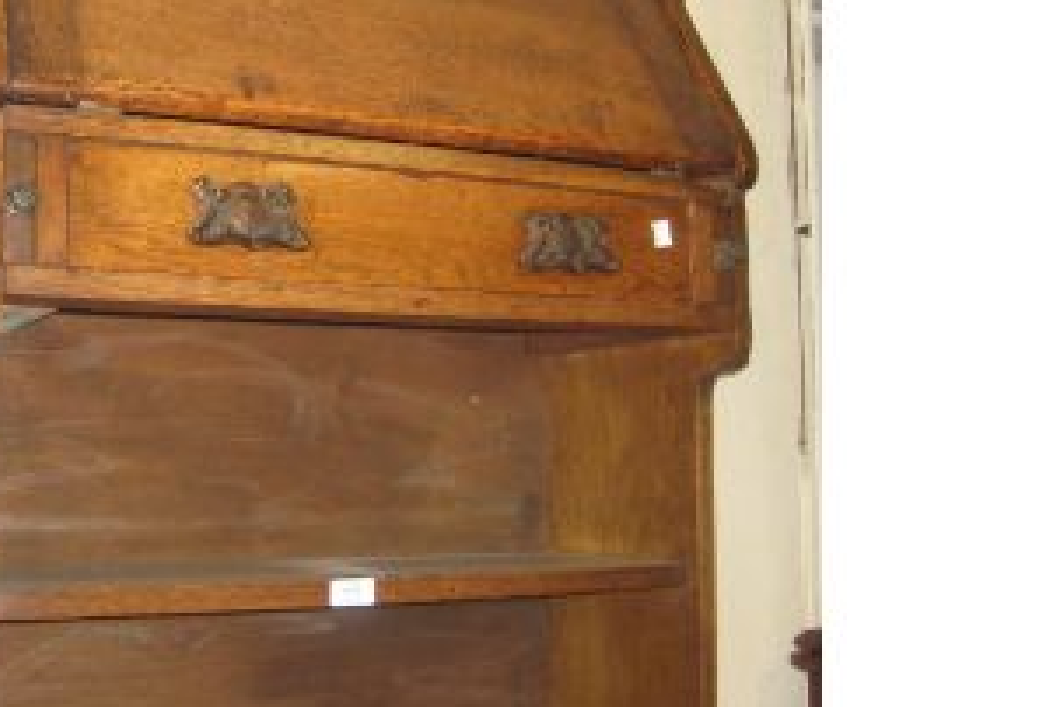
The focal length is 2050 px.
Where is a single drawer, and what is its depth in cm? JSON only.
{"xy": [355, 236], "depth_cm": 186.5}
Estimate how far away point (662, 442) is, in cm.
216.2
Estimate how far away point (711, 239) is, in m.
2.06
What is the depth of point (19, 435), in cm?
211.3
